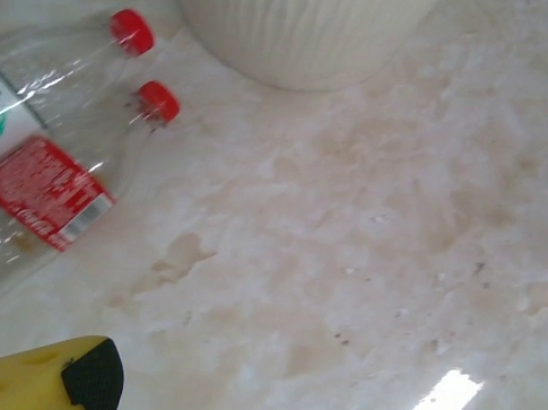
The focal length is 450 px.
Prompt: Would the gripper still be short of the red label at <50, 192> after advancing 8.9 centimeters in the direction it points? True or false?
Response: True.

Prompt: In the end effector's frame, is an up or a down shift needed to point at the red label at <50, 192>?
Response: Down.

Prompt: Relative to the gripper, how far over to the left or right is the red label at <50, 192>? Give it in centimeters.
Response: Left by 16.9 centimeters.

